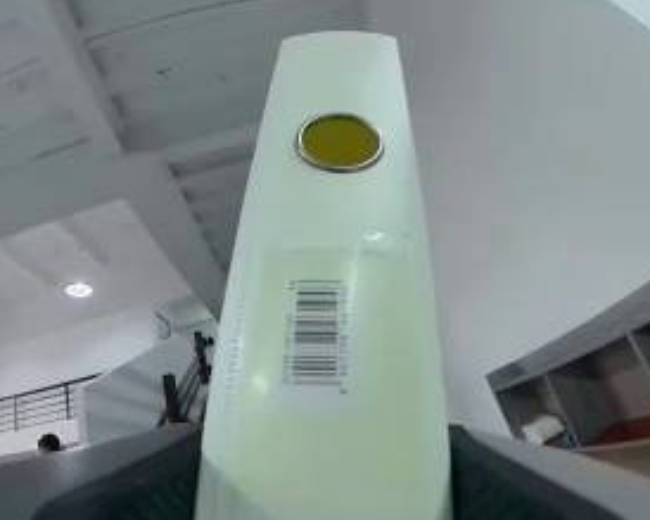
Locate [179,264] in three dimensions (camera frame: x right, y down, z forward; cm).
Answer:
(-101.9, 3.4, 240.6)

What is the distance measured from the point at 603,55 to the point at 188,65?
1.592 meters

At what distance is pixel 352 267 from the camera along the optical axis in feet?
0.330

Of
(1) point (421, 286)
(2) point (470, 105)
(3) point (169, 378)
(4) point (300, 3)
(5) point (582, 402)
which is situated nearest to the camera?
(1) point (421, 286)

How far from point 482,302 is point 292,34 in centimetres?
144.8

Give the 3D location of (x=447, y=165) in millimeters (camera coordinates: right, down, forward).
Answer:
(451, -352, 1253)

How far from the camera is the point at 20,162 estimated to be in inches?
60.11

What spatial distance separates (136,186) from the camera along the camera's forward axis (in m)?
1.688

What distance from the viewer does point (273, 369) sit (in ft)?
0.294

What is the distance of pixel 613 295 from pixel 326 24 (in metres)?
1.591

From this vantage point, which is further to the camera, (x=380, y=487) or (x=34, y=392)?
(x=34, y=392)

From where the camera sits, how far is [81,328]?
22.978 feet

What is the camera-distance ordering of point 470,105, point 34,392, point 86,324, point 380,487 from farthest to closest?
point 86,324 → point 34,392 → point 470,105 → point 380,487

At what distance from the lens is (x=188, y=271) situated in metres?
2.530

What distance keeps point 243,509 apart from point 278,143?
0.357 ft

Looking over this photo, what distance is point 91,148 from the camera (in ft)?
5.173

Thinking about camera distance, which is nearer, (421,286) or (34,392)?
(421,286)

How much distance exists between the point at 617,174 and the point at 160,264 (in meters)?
7.165

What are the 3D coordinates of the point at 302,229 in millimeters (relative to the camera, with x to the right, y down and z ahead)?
(-7, -9, 106)

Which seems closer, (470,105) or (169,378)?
(470,105)

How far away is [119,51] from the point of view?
130.5 cm

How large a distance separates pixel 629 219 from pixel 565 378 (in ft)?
1.409

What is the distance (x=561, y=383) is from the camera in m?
0.772
